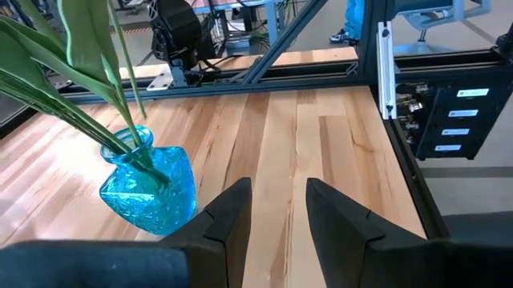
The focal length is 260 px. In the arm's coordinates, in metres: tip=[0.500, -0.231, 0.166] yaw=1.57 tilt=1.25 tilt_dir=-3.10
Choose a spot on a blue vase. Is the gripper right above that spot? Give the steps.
Blue vase: pixel (151, 192)
Going straight down, the gripper lands: below the picture
Gap right in the picture ≈ -0.118 m
Gap up in the picture ≈ 0.081 m
Picture right, in the arm's axes = (cos(yaw), sin(yaw)) = (cos(1.57), sin(1.57)) = (0.001, 1.000)
Picture up, in the arm's axes = (-sin(yaw), cos(yaw)) = (-1.000, 0.001)
Move = gap right × picture right + gap up × picture up = -0.118 × (0.001, 1.000) + 0.081 × (-1.000, 0.001) = (-0.081, -0.118) m
Target = tip + move = (0.500, -0.231) + (-0.081, -0.118) = (0.419, -0.349) m
Distance to move = √((-0.081)² + (-0.118)²) = 0.143 m
Lined up (within 0.02 m)? 0.143 ≥ 0.02, so no
